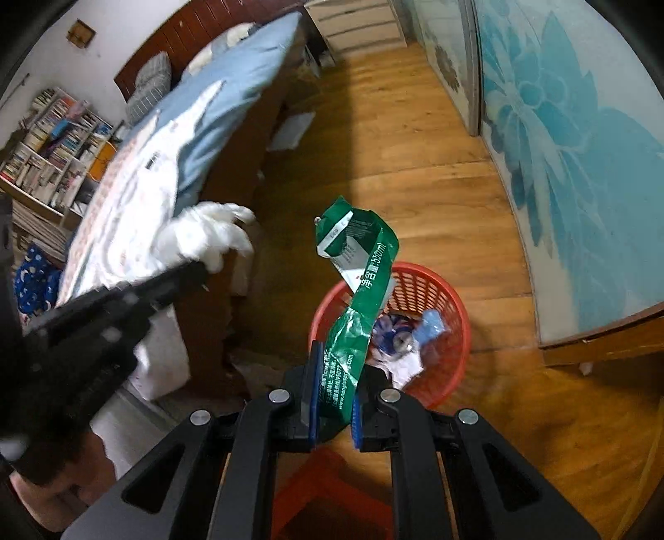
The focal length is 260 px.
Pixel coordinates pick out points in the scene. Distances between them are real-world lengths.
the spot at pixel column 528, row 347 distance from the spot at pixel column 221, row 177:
84 cm
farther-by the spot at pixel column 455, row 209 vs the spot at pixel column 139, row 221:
31 cm
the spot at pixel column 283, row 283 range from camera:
84 cm
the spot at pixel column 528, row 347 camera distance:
51 cm
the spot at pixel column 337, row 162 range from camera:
91 cm
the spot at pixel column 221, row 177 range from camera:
48 cm
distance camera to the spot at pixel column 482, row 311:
59 cm
